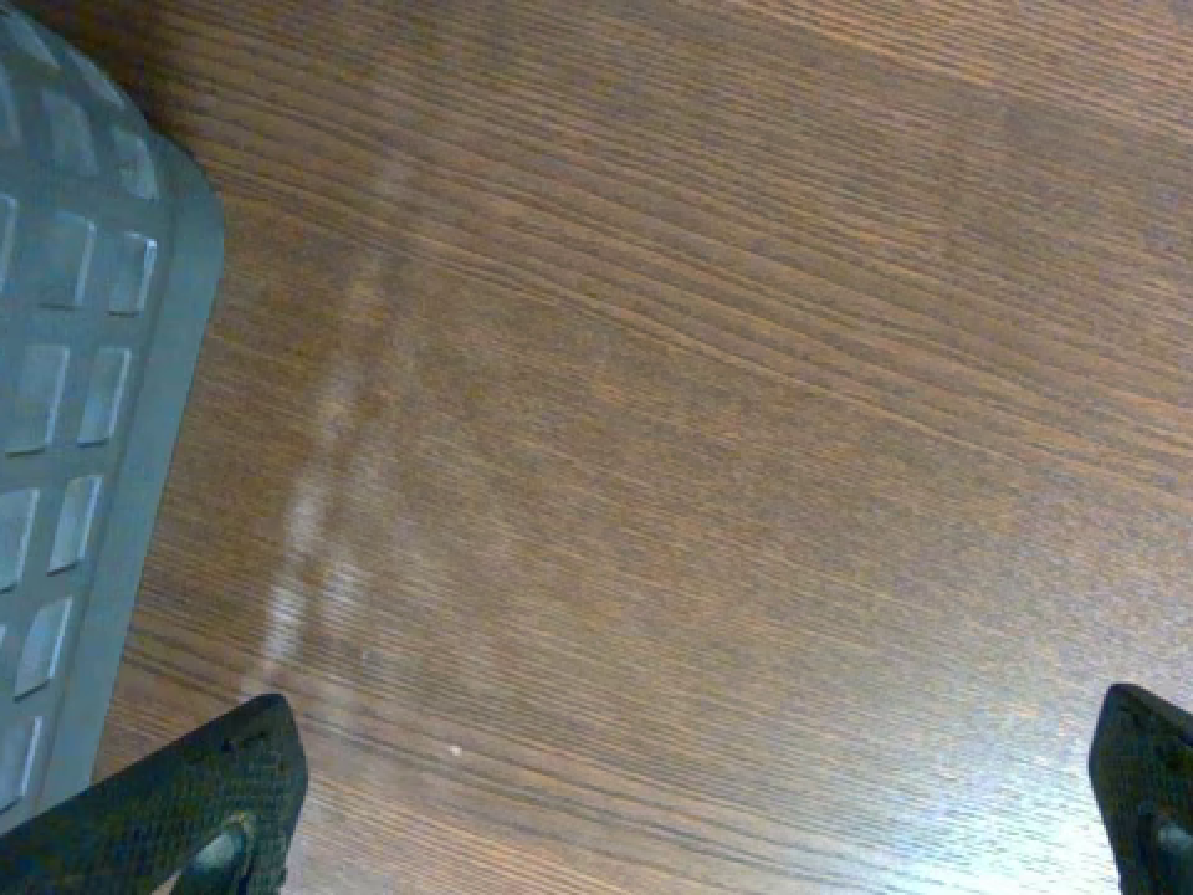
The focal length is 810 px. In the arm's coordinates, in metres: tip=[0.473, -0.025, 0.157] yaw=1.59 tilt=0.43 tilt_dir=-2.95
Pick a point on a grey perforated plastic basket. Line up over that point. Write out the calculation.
Grey perforated plastic basket: pixel (63, 210)
Going straight down, the gripper lands at: (737, 536)
Gap right in the picture ≈ -0.153 m
Gap up in the picture ≈ 0.084 m
Picture right, in the arm's axes = (cos(yaw), sin(yaw)) = (cos(1.59), sin(1.59)) = (-0.019, 1.000)
Picture up, in the arm's axes = (-sin(yaw), cos(yaw)) = (-1.000, -0.019)
Move = gap right × picture right + gap up × picture up = -0.153 × (-0.019, 1.000) + 0.084 × (-1.000, -0.019) = (-0.081, -0.155) m
Target = tip + move = (0.473, -0.025) + (-0.081, -0.155) = (0.392, -0.180) m
Distance to move = √((-0.081)² + (-0.155)²) = 0.175 m
Lined up before the move (within 0.02 m)? 0.175 ≥ 0.02, so no
